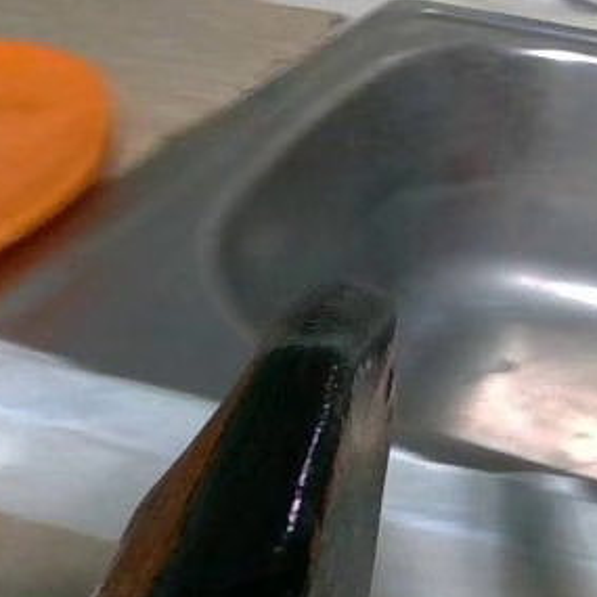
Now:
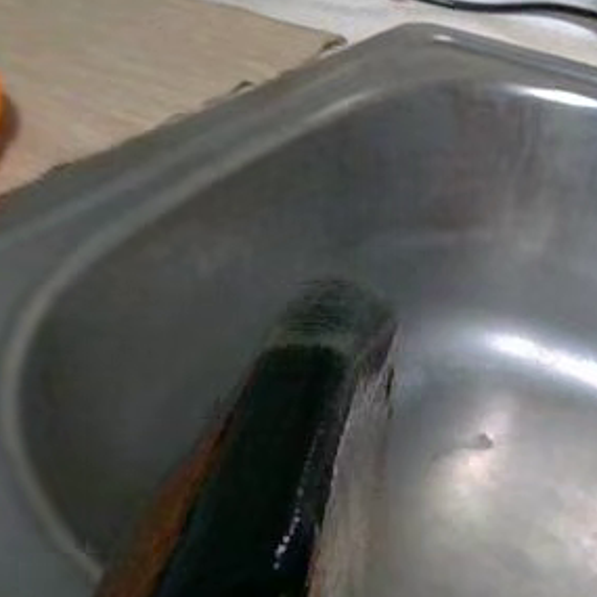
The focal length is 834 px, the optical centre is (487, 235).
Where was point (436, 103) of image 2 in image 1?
[439, 68]
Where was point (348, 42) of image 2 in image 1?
[350, 20]
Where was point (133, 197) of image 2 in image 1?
[236, 160]
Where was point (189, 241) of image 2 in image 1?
[277, 197]
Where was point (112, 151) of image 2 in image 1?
[199, 125]
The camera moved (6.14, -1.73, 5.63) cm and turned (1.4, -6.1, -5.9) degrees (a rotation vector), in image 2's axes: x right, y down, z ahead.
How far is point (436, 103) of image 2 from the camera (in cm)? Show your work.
Match in image 1: (439, 68)
Lens distortion: small
Without the rotation = (439, 68) rotated by (-1.4, 6.1, 5.9) degrees = (544, 90)
Shift in x = 544 − 436 = 108 px
Pixels from centre = 544 − 487 = 57 px
Depth = (focal length × move right − pixels from centre × move ahead) / shift = (834 × 6.14 − 57 × 5.63) / 108 = (5120.76 − 320.91) / 108 = 4799.85 / 108 = 44.4 cm
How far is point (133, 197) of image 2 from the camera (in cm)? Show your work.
Match in image 1: (236, 160)
Lens distortion: small
Without the rotation = (236, 160) rotated by (-1.4, 6.1, 5.9) degrees = (338, 162)
Shift in x = 338 − 133 = 205 px
Pixels from centre = 338 − 487 = -149 px
Depth = (focal length × move right − pixels from centre × move ahead) / shift = (834 × 6.14 − (-149) × 5.63) / 205 = (5120.76 − (-838.87)) / 205 = 5959.63 / 205 = 29.1 cm
